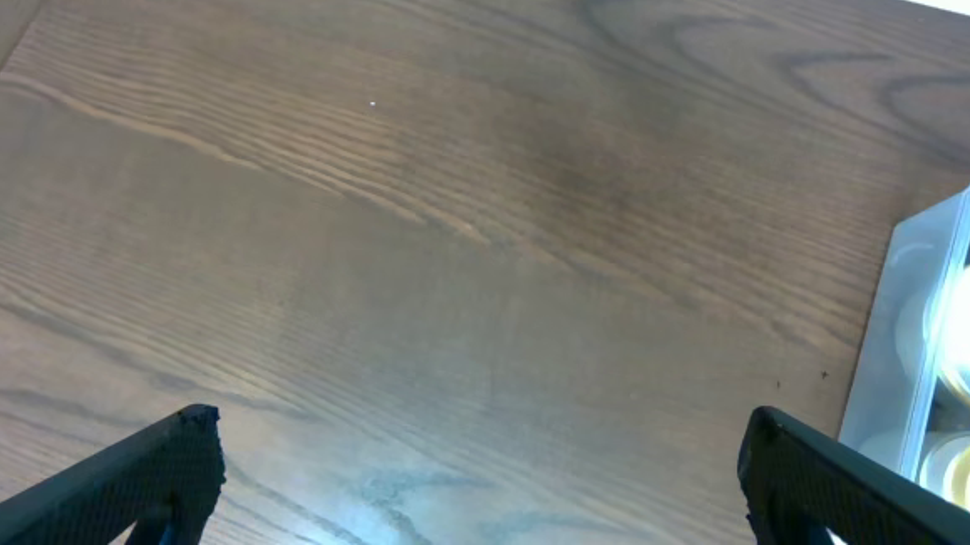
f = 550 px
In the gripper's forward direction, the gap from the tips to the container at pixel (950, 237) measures 26 cm.
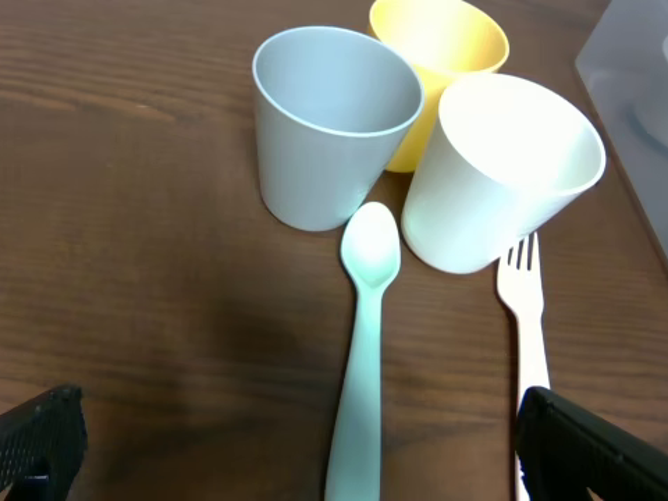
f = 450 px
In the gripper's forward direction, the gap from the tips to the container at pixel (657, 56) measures 25 cm.
